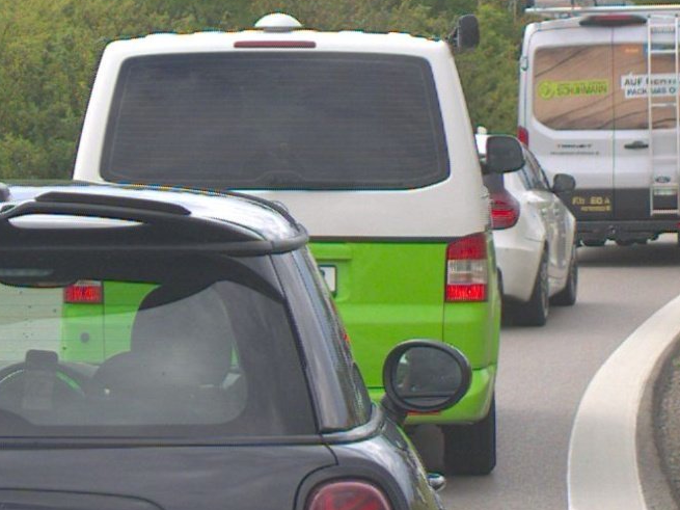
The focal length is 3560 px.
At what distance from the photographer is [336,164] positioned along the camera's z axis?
670 inches

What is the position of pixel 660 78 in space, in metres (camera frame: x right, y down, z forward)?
(3.13, -1.71, 35.00)

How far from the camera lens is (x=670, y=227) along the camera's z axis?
35.2 meters

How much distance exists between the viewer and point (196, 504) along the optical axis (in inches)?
233

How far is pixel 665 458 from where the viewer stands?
54.1 feet

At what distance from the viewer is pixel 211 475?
589 cm

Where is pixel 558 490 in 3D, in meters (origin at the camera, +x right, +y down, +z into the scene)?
(0.92, 0.99, 15.09)

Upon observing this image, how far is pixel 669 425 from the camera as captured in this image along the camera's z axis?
18.3 meters

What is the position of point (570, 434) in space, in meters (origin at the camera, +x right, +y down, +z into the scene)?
(1.13, 0.88, 17.67)

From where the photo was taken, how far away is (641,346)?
23.9m

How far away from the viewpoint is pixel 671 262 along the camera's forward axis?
35384 mm

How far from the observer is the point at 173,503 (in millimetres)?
5808
